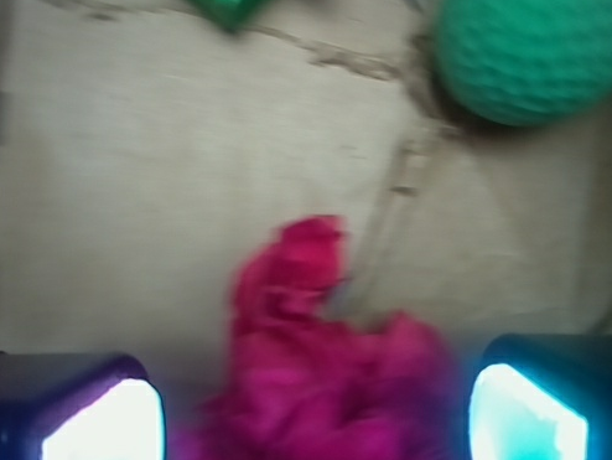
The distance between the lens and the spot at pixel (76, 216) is 10.3 cm.
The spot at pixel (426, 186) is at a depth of 10.9 cm.
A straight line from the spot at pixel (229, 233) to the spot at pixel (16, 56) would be 7.4 cm long.
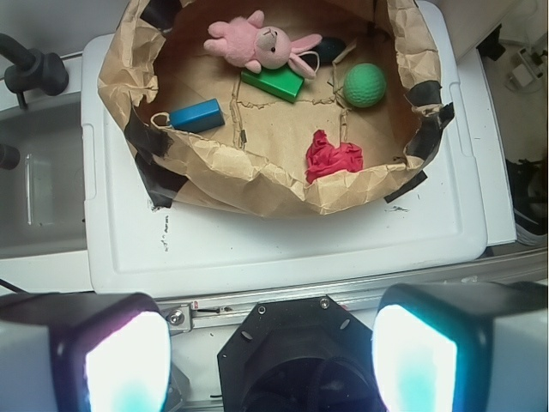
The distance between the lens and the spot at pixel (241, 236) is 29.7 cm.
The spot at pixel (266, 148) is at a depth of 30.5 cm.
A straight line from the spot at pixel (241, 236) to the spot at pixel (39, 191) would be 24.4 cm long.
